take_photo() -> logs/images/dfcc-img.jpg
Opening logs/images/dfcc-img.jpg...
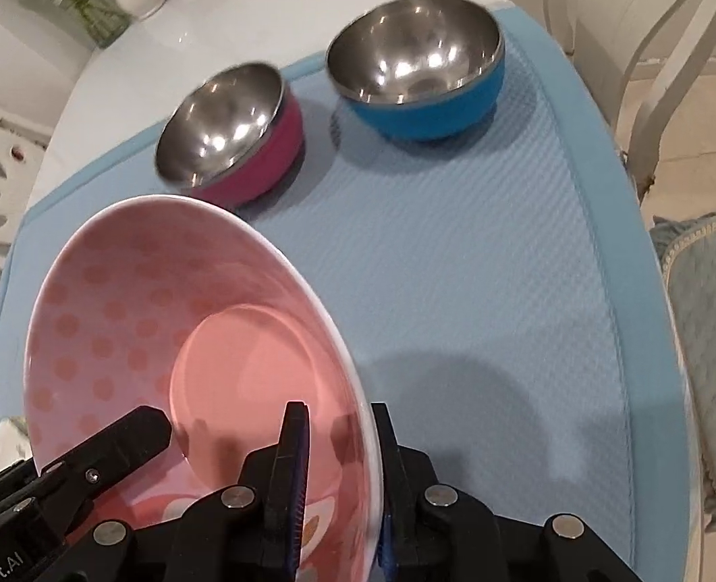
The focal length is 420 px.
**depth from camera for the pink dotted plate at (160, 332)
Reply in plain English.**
The distance from the camera to the pink dotted plate at (160, 332) is 15.0 cm.

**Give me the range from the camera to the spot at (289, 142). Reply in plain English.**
In this image, the depth of the spot at (289, 142) is roughly 27.0 cm.

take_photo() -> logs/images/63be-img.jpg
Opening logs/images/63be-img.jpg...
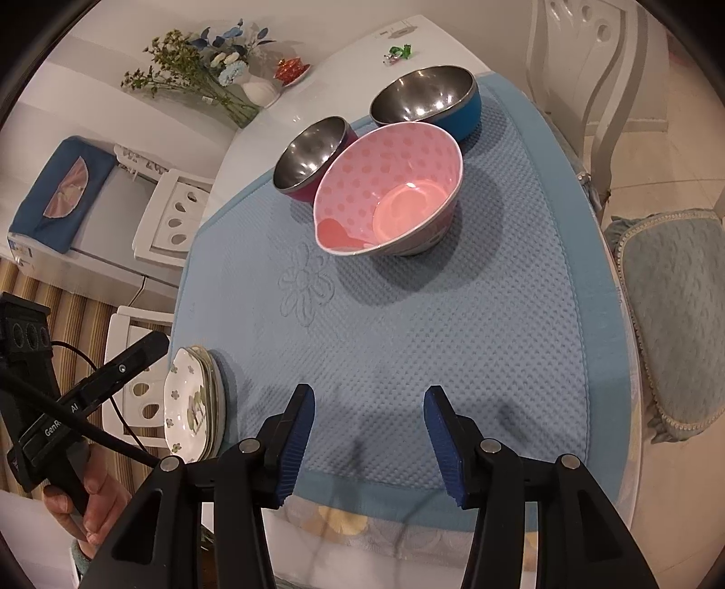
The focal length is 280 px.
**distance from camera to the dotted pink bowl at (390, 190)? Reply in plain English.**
Judging by eye, the dotted pink bowl at (390, 190) is 26.3 cm from the camera.

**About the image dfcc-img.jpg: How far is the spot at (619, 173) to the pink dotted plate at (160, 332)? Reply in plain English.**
In the real scene, the spot at (619, 173) and the pink dotted plate at (160, 332) are separated by 26.5 cm, point to point.

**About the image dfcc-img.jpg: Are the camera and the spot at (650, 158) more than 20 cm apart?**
Yes.

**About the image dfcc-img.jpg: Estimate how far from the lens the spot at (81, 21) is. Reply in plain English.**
Judging by eye, the spot at (81, 21) is 63.1 cm from the camera.

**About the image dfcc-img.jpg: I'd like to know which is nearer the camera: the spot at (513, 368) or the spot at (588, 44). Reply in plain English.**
Comparing how far the spot at (513, 368) and the spot at (588, 44) are from the camera, the nearer is the spot at (513, 368).

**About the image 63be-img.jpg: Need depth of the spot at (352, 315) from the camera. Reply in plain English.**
The depth of the spot at (352, 315) is 26.6 cm.

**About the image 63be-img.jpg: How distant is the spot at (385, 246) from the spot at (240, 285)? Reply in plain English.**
A string stretched from the spot at (240, 285) to the spot at (385, 246) would measure 29.7 cm.

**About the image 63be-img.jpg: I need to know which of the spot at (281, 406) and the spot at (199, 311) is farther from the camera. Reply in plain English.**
Looking at the spot at (281, 406) and the spot at (199, 311), the one further back is the spot at (199, 311).

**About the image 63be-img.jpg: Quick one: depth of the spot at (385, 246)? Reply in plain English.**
In camera coordinates, the spot at (385, 246) has a depth of 18.4 cm.

